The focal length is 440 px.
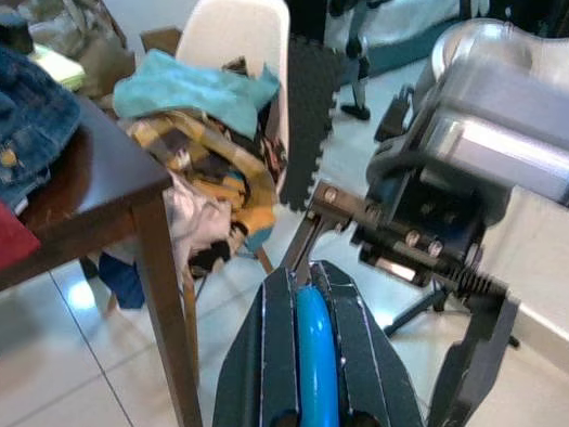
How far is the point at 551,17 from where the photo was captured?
889 mm

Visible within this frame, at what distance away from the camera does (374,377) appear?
0.234 ft

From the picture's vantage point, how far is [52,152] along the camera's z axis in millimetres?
482

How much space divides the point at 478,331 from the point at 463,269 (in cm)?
2.5

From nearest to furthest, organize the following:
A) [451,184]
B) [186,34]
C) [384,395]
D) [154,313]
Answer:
[384,395], [451,184], [154,313], [186,34]

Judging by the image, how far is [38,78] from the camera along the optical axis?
1.747 feet

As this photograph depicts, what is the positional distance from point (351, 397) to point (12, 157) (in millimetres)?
483

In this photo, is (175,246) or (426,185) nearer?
(426,185)

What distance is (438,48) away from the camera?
203 millimetres

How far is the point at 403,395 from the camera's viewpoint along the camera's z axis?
0.07 m

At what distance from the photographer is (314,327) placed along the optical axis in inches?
3.09

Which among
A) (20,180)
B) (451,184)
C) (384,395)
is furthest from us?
(20,180)

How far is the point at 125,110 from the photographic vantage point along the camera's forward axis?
31.47 inches

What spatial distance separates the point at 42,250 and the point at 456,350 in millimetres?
426

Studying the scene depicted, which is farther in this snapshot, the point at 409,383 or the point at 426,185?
the point at 426,185

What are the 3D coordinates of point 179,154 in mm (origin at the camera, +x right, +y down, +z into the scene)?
(-186, -105, 784)

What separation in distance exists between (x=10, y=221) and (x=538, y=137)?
43.4 centimetres

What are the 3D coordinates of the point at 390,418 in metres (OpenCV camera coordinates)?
(0.016, 0.031, 0.067)

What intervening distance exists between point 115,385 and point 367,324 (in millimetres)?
1095

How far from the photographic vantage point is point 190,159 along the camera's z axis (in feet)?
2.57

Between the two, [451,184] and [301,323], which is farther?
[451,184]

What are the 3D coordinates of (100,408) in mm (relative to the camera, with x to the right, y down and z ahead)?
(-417, 441, 986)
